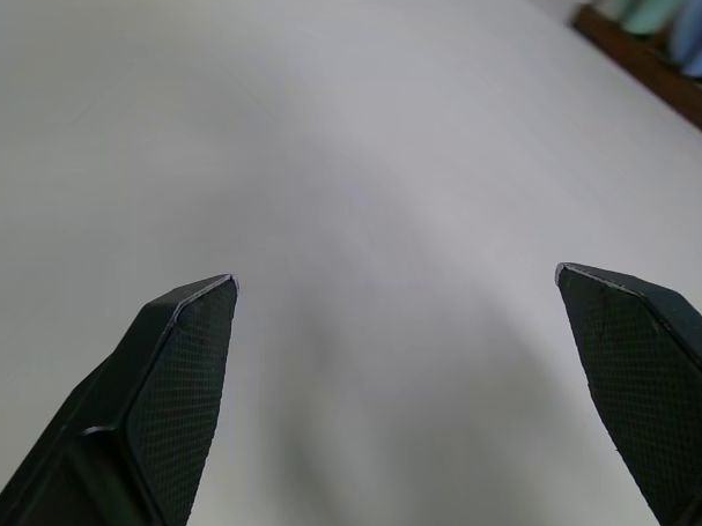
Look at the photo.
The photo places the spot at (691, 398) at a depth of 6.2 cm.
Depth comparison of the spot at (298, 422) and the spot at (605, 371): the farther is the spot at (298, 422).
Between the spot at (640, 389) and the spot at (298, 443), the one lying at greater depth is the spot at (298, 443).
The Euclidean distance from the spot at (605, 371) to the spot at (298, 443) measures 8.2 cm.
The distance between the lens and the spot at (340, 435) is 13.2 cm.
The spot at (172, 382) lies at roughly 6.9 cm from the camera.
